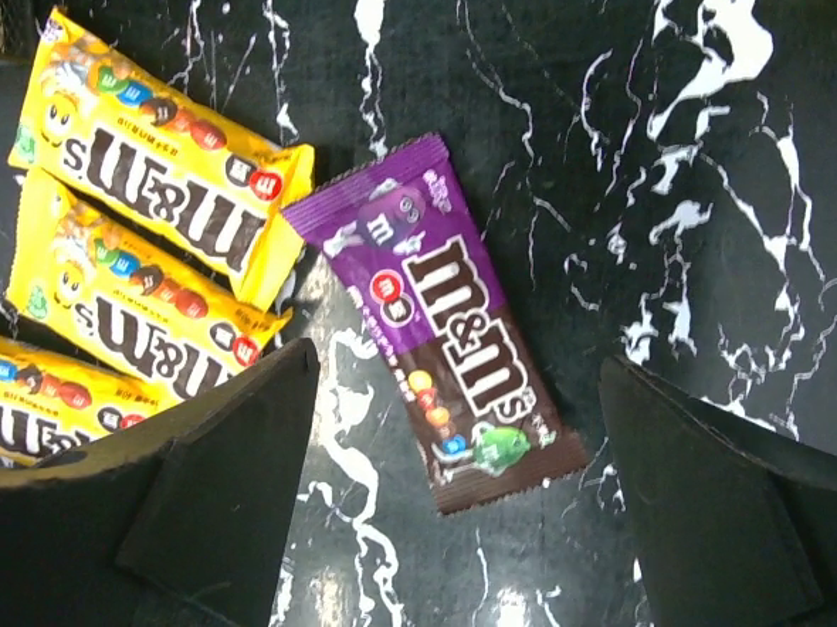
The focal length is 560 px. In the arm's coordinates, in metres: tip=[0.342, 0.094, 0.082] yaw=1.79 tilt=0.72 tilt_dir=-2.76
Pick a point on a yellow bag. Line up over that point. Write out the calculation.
Yellow bag: at (61, 403)
Where the gripper would land: (476, 321)
Error right in the image: about -0.176 m
Error up in the image: about -0.039 m
Image right, in the arm's axes = (cos(yaw), sin(yaw)) = (cos(1.79), sin(1.79)) = (-0.217, 0.976)
Image up, in the arm's axes = (-sin(yaw), cos(yaw)) = (-0.976, -0.217)
Move = error right * image right + error up * image up = -0.176 * (-0.217, 0.976) + (-0.039) * (-0.976, -0.217) = (0.076, -0.163) m
Target = tip + move = (0.342, 0.094) + (0.076, -0.163) = (0.418, -0.069) m
Distance to move = sqrt(0.076^2 + (-0.163)^2) = 0.180 m
Lined up before moving (within 0.02 m)? 0.180 >= 0.02, so no
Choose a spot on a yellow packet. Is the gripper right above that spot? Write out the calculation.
Yellow packet: at (121, 136)
Where the gripper would land: (476, 321)
Error right in the image: about -0.127 m
Error up in the image: about 0.067 m
Image right, in the arm's axes = (cos(yaw), sin(yaw)) = (cos(1.79), sin(1.79)) = (-0.217, 0.976)
Image up, in the arm's axes = (-sin(yaw), cos(yaw)) = (-0.976, -0.217)
Move = error right * image right + error up * image up = -0.127 * (-0.217, 0.976) + 0.067 * (-0.976, -0.217) = (-0.038, -0.138) m
Target = tip + move = (0.342, 0.094) + (-0.038, -0.138) = (0.304, -0.044) m
Distance to move = sqrt((-0.038)^2 + (-0.138)^2) = 0.143 m
Lined up (within 0.02 m)? 0.143 >= 0.02, so no
